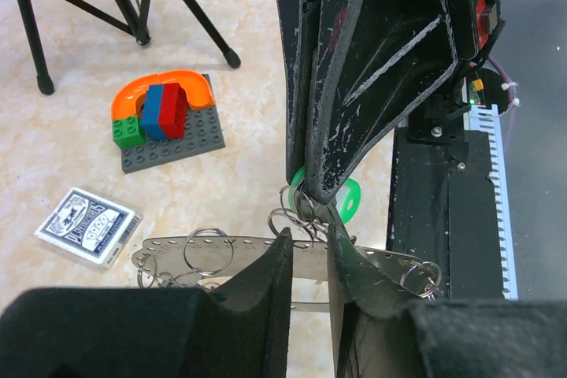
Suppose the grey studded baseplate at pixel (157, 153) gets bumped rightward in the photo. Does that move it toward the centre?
Yes.
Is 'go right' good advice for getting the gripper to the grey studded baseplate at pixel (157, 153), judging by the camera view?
No.
